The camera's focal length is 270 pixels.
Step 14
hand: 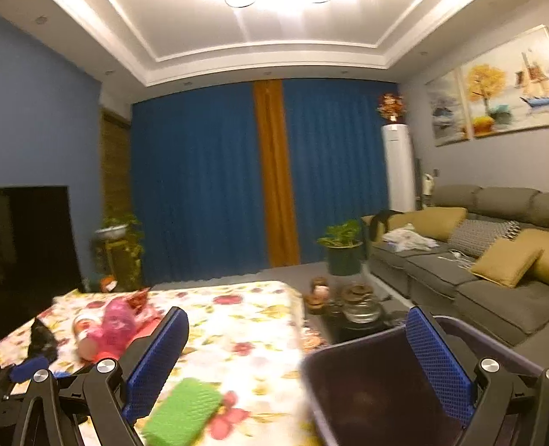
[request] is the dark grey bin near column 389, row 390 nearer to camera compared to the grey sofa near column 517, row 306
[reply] yes
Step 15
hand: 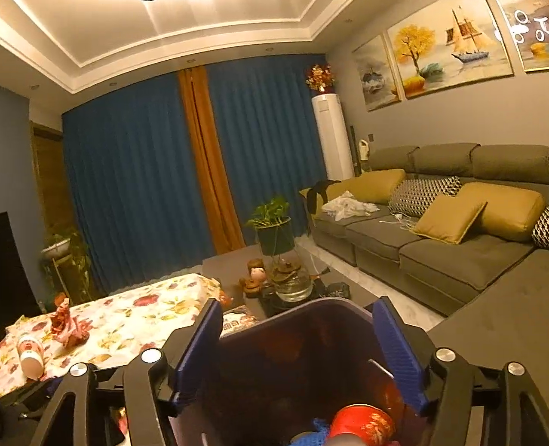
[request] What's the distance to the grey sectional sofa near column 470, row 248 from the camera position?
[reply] about 109 centimetres
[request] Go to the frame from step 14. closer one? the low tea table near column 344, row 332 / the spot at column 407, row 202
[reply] the low tea table near column 344, row 332
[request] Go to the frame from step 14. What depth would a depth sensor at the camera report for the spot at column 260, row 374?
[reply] about 32 centimetres
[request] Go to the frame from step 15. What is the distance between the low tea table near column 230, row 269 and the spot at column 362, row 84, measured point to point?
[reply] about 253 centimetres
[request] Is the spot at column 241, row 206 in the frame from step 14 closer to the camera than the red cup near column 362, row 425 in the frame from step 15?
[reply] no
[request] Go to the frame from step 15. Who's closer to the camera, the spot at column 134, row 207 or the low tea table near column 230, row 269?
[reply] the low tea table near column 230, row 269
